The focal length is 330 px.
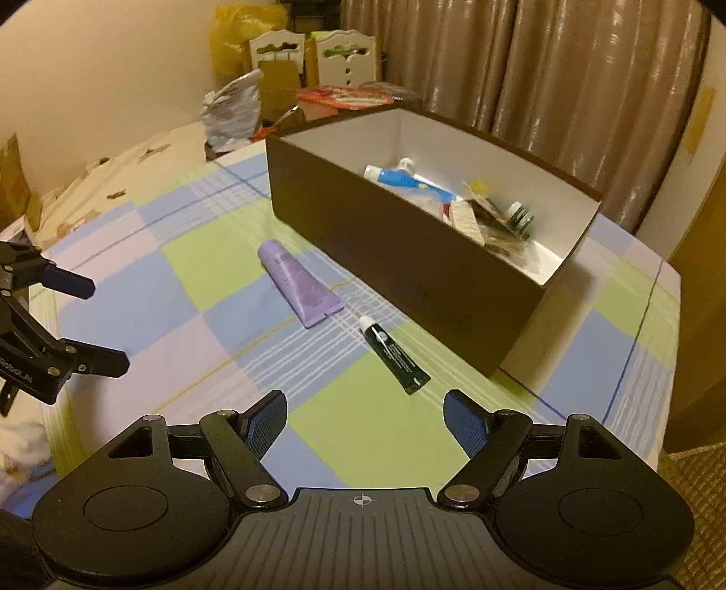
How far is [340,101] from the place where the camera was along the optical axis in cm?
51.8

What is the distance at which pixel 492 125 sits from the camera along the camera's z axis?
132.9 centimetres

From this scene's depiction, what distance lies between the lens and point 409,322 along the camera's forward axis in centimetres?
32.6

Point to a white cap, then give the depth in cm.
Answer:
(367, 323), 30.5 cm

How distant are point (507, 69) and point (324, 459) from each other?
5.218ft

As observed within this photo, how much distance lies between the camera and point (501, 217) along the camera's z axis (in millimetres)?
400

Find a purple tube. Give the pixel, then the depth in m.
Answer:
[298,282], 0.327 m

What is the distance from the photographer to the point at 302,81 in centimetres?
105.4

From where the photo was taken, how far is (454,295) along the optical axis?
26.6cm

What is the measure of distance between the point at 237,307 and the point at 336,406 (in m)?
0.15

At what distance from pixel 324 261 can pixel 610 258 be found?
433 mm

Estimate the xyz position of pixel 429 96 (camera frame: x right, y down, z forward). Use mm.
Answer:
(335, -1102, 1442)

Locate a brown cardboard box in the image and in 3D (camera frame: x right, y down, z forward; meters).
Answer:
(399, 253), at (0.031, -0.053, 0.291)

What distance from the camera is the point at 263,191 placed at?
0.47 m

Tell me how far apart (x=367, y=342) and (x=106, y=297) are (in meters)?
0.32

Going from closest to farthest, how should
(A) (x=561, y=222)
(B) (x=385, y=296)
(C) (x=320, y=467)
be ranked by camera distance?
(C) (x=320, y=467) → (B) (x=385, y=296) → (A) (x=561, y=222)

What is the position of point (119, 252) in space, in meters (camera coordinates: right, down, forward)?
(-0.333, -0.085, 0.372)

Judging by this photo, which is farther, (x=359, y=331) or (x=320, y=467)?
(x=359, y=331)

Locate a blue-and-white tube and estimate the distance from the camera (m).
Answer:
(408, 179), 0.468 m

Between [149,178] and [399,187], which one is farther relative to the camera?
[149,178]

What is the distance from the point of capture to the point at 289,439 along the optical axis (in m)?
0.24
